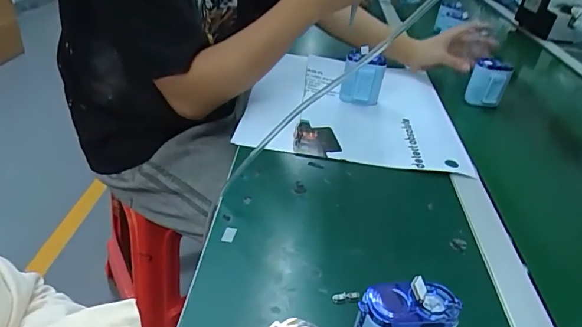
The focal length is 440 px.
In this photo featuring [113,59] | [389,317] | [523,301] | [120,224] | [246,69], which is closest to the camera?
[389,317]

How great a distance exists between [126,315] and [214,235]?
18.5 cm

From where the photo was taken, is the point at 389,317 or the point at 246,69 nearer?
the point at 389,317

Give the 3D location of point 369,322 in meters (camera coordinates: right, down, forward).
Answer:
(0.055, 0.111, 0.305)

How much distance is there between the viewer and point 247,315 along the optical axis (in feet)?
1.28

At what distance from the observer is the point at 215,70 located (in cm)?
62.8

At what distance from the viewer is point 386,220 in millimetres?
505

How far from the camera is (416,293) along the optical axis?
1.010 feet

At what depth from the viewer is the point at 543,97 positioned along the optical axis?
137.8cm

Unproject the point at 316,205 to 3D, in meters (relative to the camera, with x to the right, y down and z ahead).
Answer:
(0.030, 0.049, 0.518)

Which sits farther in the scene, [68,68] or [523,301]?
[68,68]

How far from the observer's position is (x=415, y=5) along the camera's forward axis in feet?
4.45

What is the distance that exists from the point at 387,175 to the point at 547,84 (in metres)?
1.02

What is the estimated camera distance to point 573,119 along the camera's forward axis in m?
1.38

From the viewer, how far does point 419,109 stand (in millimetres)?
784

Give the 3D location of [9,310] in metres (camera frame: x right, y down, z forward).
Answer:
(-0.170, 0.089, 0.264)

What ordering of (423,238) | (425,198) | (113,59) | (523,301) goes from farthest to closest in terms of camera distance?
(113,59)
(425,198)
(423,238)
(523,301)

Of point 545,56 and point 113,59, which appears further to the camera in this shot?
point 545,56

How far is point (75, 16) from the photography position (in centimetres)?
73.5

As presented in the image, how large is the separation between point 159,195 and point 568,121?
1.29 metres

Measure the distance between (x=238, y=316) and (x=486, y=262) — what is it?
0.28 metres

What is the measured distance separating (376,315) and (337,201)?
0.23 metres

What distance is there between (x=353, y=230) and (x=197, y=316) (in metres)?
0.19
